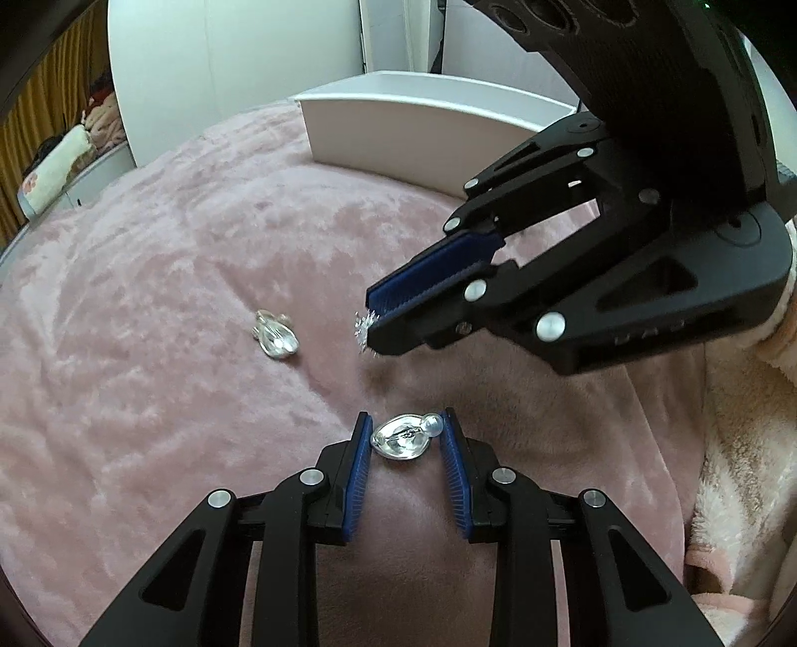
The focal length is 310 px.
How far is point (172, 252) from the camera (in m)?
0.199
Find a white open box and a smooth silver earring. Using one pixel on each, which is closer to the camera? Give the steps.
White open box: at (409, 134), depth ≈ 23.6 cm
Smooth silver earring: at (402, 438), depth ≈ 12.4 cm
Comparison: 12.4 < 23.6
Closer to the camera: smooth silver earring
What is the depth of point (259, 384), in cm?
14.0
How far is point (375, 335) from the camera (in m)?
0.112
